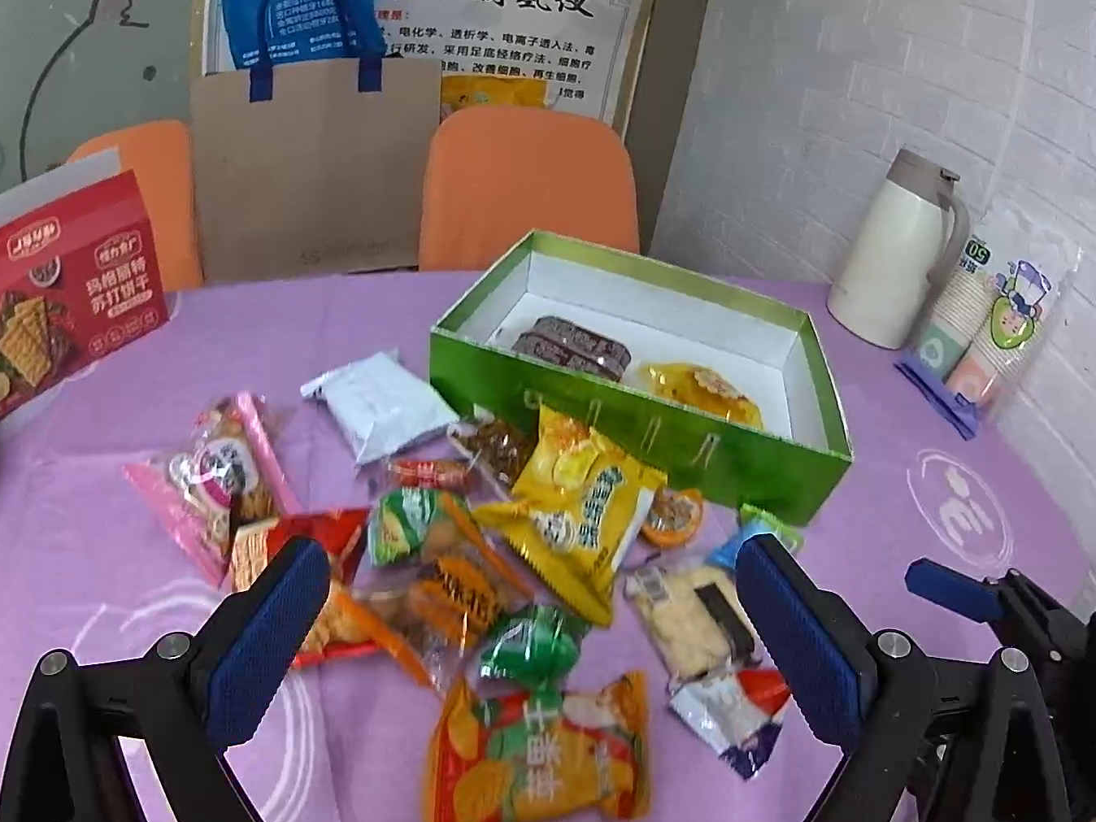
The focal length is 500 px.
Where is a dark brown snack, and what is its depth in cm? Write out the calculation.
Pixel: (571, 341)
Endpoints: (524, 331), (629, 363)
Size in pixels = sqrt((629 - 524)^2 + (363 - 331)^2) = 110 px
True size ≈ 8.2 cm
Distance = focal length * true size / size in pixels = 500 * 8.2 / 110 = 37.3 cm
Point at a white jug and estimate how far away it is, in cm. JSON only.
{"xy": [891, 251], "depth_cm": 47.8}
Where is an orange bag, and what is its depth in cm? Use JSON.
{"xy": [539, 751], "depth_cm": 16.4}
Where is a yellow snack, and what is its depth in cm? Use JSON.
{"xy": [700, 385], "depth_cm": 33.1}
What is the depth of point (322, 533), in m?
0.213
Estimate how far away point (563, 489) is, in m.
0.255
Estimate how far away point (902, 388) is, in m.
0.471
